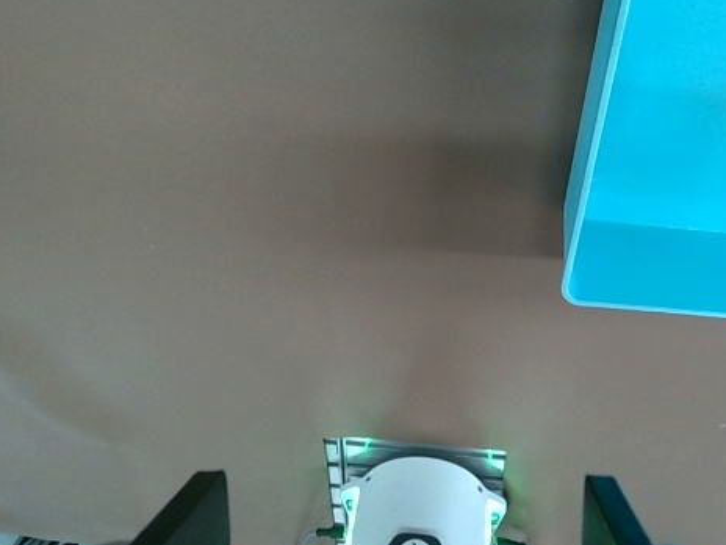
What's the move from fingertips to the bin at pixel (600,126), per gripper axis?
0.094 m to the right, 0.119 m up, 0.183 m forward
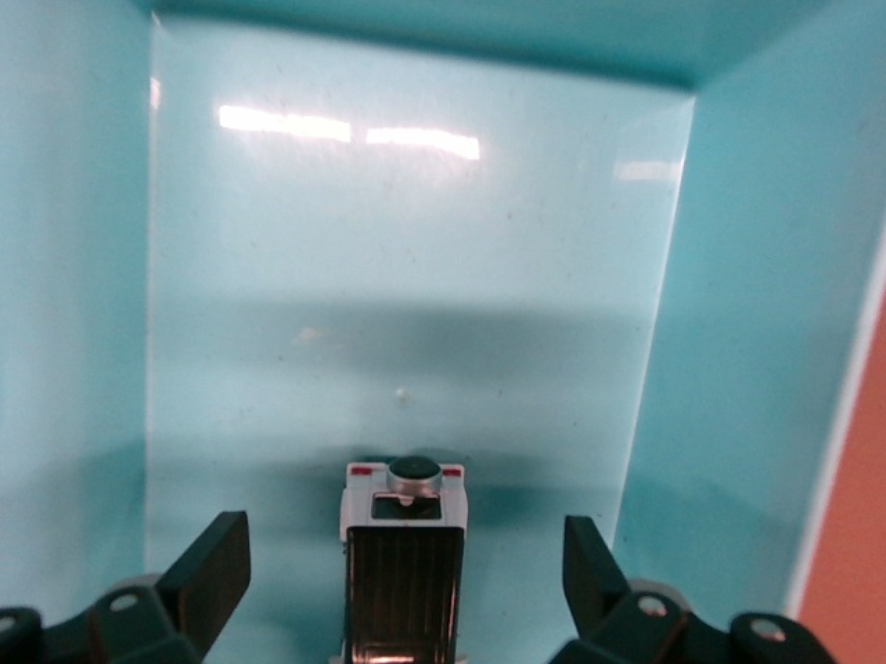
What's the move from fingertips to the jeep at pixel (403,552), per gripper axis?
0.004 m to the left, 0.021 m down, 0.025 m forward
